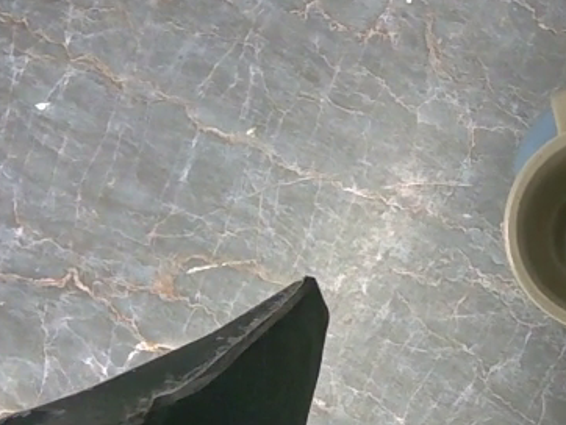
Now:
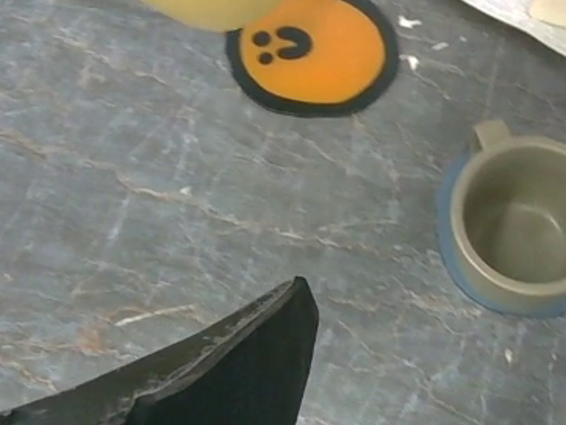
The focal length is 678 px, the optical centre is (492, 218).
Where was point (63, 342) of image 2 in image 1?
[142, 284]
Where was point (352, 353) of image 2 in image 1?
[409, 331]
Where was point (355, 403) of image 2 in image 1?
[408, 384]
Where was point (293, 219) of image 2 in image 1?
[356, 173]
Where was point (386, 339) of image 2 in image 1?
[446, 320]
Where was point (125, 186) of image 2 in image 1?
[194, 124]
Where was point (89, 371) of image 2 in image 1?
[165, 315]
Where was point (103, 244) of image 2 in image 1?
[175, 186]
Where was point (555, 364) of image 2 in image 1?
out of view
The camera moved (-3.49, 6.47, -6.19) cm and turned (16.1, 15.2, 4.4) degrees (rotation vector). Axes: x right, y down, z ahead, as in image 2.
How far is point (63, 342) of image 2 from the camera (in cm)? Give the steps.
Same point in image 1: (142, 284)
Lens distortion: small
Corrected for the turn = (142, 284) rotated by (-16.1, -15.2, -4.4) degrees = (-161, 571)
Disparity in y = 571 - 342 = 229 px
Pixels from centre = 571 - 218 = 353 px
Depth = (focal length * move down - pixels from centre * move ahead) / disparity = (678 * 6.47 - 353 * (-6.19)) / 229 = (4386.66 - (-2185.07)) / 229 = 6571.73 / 229 = 28.7 cm
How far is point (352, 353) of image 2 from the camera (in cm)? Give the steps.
Same point in image 1: (409, 331)
Lens distortion: small
Corrected for the turn = (409, 331) rotated by (-16.1, -15.2, -4.4) degrees = (215, 576)
Disparity in y = 576 - 353 = 223 px
Pixels from centre = 576 - 218 = 358 px
Depth = (focal length * move down - pixels from centre * move ahead) / disparity = (678 * 6.47 - 358 * (-6.19)) / 223 = (4386.66 - (-2216.02)) / 223 = 6602.68 / 223 = 29.6 cm
